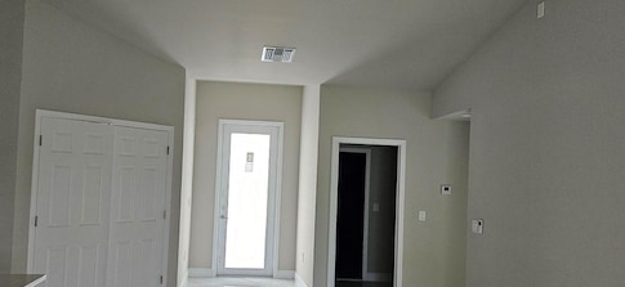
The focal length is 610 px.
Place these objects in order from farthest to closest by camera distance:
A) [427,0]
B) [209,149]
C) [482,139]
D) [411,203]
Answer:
[209,149]
[411,203]
[482,139]
[427,0]

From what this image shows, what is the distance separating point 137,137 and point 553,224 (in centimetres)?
366

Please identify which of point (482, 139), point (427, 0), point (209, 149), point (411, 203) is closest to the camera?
point (427, 0)

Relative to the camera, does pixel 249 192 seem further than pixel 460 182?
Yes

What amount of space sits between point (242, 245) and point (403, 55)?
3.77m

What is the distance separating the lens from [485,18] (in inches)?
198

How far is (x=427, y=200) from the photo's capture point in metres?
6.83

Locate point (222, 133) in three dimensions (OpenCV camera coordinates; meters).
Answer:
(-1.22, -0.14, 8.26)

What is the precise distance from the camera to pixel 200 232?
323 inches

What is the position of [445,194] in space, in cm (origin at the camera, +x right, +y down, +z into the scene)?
(147, 57, 685)

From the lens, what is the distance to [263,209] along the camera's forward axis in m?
8.37

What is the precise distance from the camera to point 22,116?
4519 mm

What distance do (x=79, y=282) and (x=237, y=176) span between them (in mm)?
3439

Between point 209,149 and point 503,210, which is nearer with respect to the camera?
point 503,210

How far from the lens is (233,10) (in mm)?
4877

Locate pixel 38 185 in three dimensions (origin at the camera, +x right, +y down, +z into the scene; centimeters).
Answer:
(-213, 33, 469)

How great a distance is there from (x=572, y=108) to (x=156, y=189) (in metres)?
3.83

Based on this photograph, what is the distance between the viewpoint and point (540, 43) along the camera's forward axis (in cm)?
453

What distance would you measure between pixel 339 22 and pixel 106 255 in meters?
2.89

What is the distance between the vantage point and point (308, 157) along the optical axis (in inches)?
292

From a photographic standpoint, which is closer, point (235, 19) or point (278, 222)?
point (235, 19)

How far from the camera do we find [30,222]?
460 centimetres

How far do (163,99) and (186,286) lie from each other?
255cm
